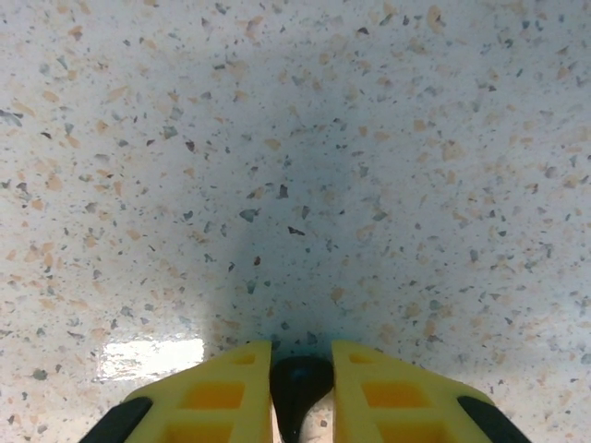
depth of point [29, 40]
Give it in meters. Estimated at 0.080 meters.
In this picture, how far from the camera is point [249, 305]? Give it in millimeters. Around 92 millimeters.
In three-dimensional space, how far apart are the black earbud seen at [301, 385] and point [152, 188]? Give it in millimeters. Approximately 59 millimeters.
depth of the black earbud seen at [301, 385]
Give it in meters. Roughly 0.086 meters.
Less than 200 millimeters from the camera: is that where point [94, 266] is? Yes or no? yes
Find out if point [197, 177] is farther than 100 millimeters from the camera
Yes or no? no
